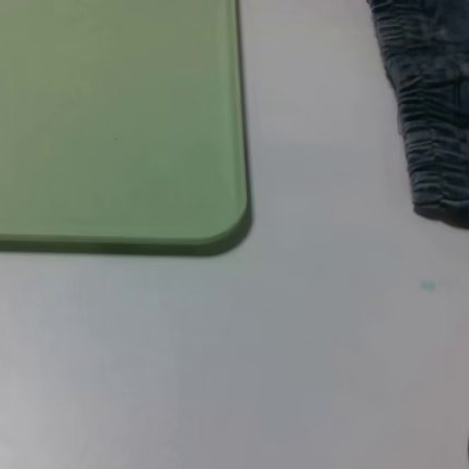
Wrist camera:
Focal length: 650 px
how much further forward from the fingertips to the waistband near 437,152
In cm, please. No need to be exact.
About 27 cm along the axis.

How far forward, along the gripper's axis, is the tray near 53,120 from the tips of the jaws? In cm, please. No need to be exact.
28 cm in the pointing direction.

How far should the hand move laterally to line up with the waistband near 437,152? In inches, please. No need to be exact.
About 5 in to the right.

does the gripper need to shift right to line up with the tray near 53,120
nope

